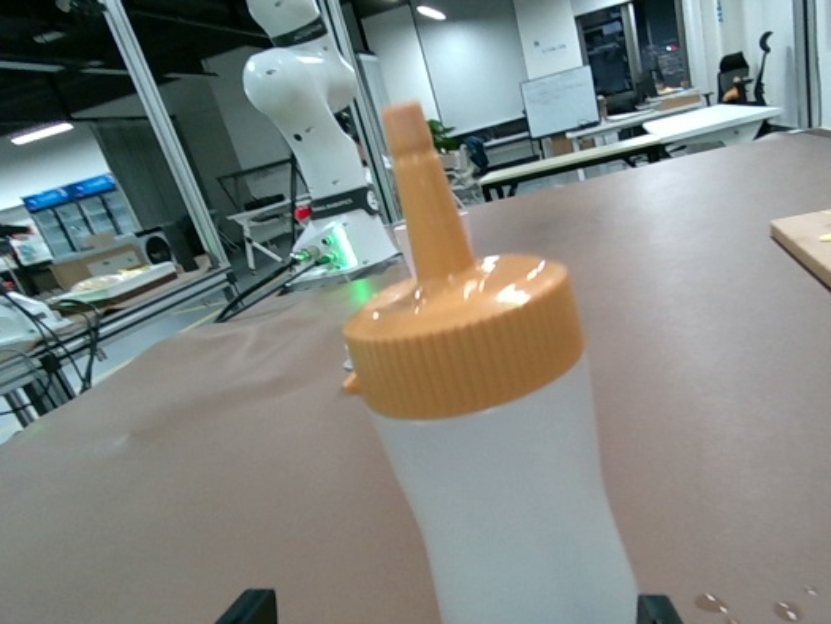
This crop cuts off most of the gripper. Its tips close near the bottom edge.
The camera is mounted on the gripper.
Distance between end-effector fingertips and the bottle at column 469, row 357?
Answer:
0.080 m
